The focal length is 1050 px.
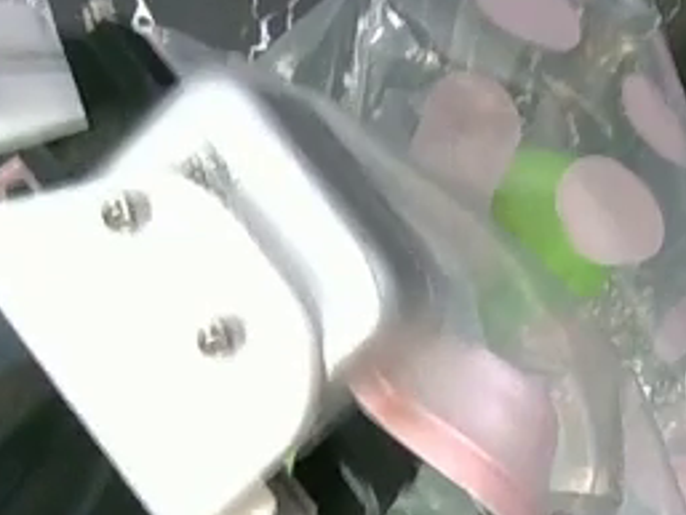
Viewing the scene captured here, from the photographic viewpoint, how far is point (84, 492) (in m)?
0.19

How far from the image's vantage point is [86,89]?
0.452 feet

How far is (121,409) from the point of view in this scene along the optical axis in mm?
129

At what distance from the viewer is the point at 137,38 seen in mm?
139

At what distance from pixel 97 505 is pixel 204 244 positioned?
3.23 inches

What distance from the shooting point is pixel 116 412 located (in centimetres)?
12.9

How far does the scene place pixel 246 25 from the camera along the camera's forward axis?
43.4 centimetres

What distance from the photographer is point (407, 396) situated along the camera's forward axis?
127 millimetres

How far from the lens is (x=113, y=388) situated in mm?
129

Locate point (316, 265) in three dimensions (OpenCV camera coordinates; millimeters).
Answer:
(-3, 1, 124)

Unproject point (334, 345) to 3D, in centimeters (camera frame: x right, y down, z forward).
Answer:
(-0.1, 1.0, 12.1)

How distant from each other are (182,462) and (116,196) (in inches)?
1.26

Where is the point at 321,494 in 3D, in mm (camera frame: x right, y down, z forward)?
(-4, 43, 189)

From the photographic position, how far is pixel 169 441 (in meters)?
0.13
